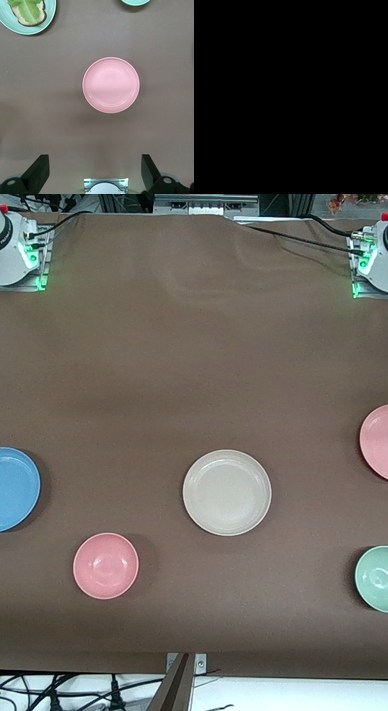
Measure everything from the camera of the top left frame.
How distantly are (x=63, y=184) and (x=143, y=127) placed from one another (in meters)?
0.432

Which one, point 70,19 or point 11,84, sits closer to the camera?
point 70,19

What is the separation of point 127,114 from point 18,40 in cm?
46.1

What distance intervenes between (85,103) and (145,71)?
246 millimetres

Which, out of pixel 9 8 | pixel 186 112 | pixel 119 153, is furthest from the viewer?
pixel 119 153

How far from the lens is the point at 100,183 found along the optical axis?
676 millimetres

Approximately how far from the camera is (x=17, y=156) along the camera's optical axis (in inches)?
26.11

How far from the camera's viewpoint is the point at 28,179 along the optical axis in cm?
11.6

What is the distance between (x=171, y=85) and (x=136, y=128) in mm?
210

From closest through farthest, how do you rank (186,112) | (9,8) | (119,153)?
(9,8)
(186,112)
(119,153)

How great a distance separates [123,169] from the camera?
656 mm

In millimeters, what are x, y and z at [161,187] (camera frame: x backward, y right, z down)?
(-94, 40, 56)

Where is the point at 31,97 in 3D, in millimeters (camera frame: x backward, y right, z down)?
(-593, -241, 2)

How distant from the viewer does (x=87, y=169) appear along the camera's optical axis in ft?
2.182

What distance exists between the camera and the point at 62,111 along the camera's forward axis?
0.601 m

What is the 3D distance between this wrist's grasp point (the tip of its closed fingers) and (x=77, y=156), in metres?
0.525

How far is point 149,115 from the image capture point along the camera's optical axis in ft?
1.930

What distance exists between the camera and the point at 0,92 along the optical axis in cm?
59.4

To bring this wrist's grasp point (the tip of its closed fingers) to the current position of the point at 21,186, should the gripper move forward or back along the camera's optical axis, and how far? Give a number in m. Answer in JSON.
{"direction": "back", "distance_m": 0.062}

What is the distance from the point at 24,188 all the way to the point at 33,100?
534 mm

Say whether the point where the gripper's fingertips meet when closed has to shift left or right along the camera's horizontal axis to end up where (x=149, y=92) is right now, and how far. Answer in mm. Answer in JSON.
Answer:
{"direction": "right", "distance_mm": 195}

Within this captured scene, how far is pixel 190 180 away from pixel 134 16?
0.708m

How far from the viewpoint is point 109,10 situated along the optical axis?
0.504m

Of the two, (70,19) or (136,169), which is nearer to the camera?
(70,19)

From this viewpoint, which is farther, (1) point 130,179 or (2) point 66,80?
(1) point 130,179

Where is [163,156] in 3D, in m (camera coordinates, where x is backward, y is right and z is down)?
(-0.631, 0.276, 0.248)

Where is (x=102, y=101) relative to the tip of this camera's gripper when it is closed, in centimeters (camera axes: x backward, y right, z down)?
(-41.5, 2.3, -4.8)
